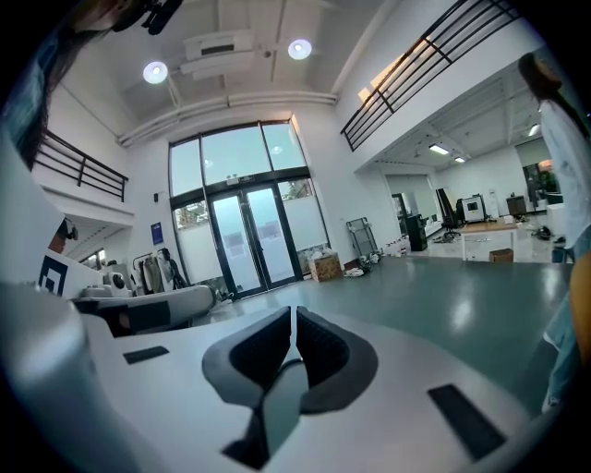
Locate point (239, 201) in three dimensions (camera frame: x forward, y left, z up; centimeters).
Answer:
(300.6, 127.4, 87.6)

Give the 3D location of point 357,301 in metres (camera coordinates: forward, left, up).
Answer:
(1.697, -0.850, -0.836)

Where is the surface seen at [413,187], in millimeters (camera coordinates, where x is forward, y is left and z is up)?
(4269, -4622, 2071)

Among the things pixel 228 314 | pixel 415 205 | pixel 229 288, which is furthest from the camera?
pixel 415 205

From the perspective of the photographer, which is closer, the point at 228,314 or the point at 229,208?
the point at 228,314

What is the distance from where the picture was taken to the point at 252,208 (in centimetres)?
307.0

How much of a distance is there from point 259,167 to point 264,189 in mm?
605

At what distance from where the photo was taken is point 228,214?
2946 mm

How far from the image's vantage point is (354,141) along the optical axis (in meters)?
3.118

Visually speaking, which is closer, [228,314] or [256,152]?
[228,314]

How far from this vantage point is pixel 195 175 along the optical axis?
109.41 inches

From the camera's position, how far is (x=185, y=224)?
107.26 inches

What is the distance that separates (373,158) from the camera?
270.6 cm

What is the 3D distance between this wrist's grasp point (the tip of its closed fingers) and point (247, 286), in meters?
3.234

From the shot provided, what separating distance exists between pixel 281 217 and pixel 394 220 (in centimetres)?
337.5

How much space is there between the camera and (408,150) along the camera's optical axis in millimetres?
2809

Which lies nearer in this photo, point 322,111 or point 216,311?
point 216,311

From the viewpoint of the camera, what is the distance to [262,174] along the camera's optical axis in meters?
3.101

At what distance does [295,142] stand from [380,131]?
2187mm

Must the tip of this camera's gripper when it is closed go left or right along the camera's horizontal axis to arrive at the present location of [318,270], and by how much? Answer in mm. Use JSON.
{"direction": "right", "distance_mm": 493}

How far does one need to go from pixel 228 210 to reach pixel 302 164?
7.183 feet

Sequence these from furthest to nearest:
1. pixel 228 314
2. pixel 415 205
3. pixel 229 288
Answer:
1. pixel 415 205
2. pixel 229 288
3. pixel 228 314

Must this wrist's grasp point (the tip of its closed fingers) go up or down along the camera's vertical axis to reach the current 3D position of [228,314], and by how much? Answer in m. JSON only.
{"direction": "down", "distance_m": 1.315}

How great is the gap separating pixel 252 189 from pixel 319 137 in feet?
7.524

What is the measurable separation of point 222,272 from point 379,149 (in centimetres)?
437.7

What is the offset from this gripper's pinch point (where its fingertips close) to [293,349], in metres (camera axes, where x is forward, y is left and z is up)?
(1.036, 0.011, -1.013)

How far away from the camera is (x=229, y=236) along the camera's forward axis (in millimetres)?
2937
